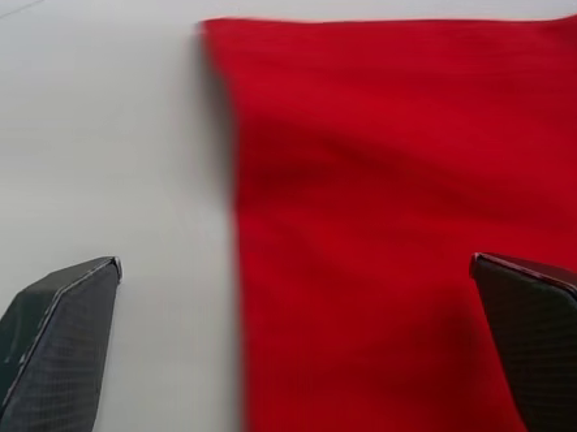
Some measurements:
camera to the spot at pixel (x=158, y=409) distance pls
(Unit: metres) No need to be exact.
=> Roughly 0.09 metres.
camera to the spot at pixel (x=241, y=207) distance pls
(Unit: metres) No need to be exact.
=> Roughly 0.11 metres.
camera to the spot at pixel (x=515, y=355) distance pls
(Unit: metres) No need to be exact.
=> Roughly 0.08 metres.
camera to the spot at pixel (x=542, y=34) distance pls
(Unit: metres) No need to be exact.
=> Roughly 0.15 metres.
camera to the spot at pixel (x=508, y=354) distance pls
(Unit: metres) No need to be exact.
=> Roughly 0.09 metres.
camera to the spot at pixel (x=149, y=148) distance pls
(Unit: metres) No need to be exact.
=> Roughly 0.11 metres.
